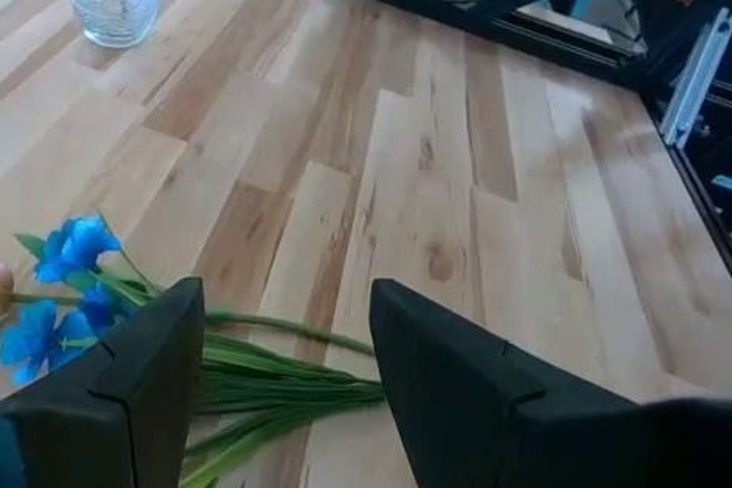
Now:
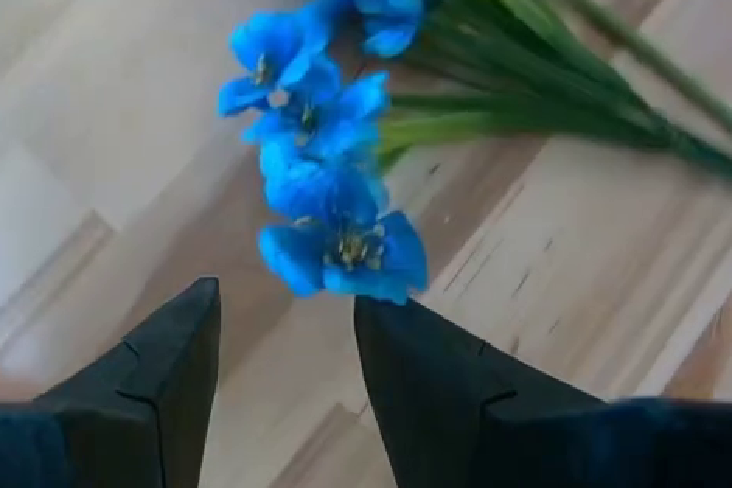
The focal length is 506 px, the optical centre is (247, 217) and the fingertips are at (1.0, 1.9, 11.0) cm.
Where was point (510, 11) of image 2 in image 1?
[243, 366]
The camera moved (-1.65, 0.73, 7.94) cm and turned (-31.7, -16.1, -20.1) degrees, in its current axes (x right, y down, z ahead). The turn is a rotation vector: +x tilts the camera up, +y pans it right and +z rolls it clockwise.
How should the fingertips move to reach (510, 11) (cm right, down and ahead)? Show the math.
In image 1: (243, 366)
Lens distortion: small
Without the rotation = (243, 366) rotated by (31.7, 16.1, 20.1) degrees = (387, 98)
Disparity in x = 387 - 510 = -123 px
Pixels from centre = 387 - 247 = 140 px
Depth = (focal length * move right - pixels from centre * move ahead) / disparity = (506 * (-1.65) - 140 * 7.94) / (-123) = (-834.9 - 1111.6) / (-123) = -1946.5 / (-123) = 15.8 cm
Right of the camera = (x - centre x) * depth / focal length = (510 - 247) * 15.8 / 506 = 8.2 cm
Down from the camera = (y - centre y) * depth / focal length = (11 - 217) * 15.8 / 506 = -6.4 cm
Offset = (right, down, depth) - fingertips = (8.2, -6.4, 15.8) - (1.0, 1.9, 11.0) = (7.2, -8.3, 4.8) cm
Between the fingers? no
